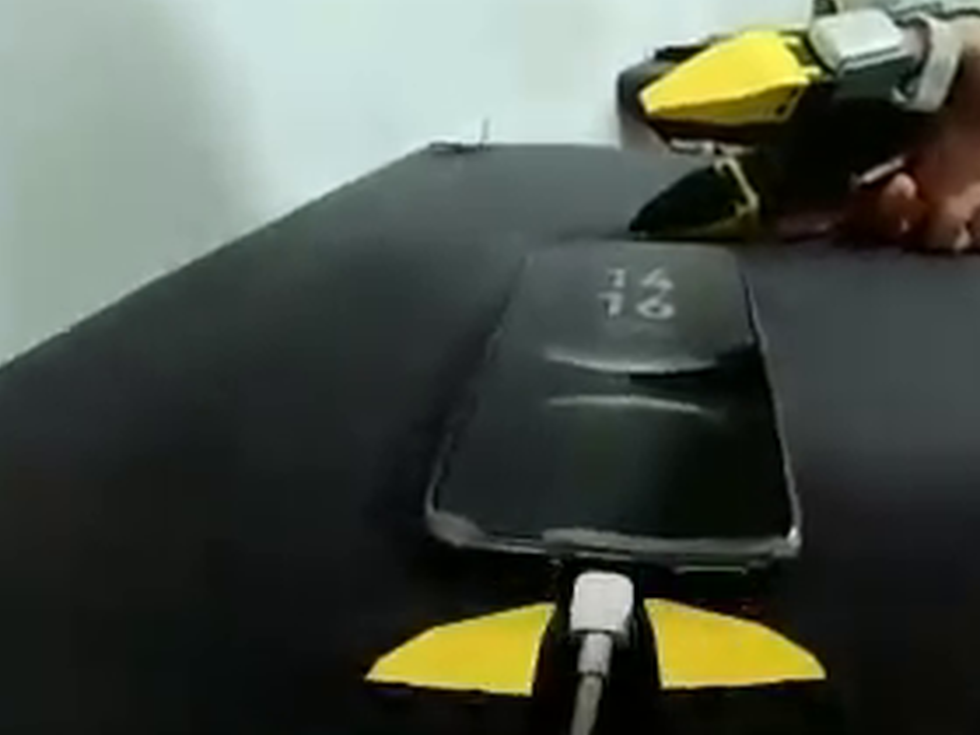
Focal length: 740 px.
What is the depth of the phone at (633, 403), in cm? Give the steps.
True span ≈ 7.7 cm
Opposite edges: (465, 394), (776, 411)
Span in pixels = √((776 - 465)² + (411 - 394)²) = 311 px
Depth = focal length × true span / span in pixels = 740 × 7.7 / 311 = 18.3 cm
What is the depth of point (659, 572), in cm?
13.0
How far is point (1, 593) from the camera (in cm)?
10.9
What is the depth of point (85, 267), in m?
0.23
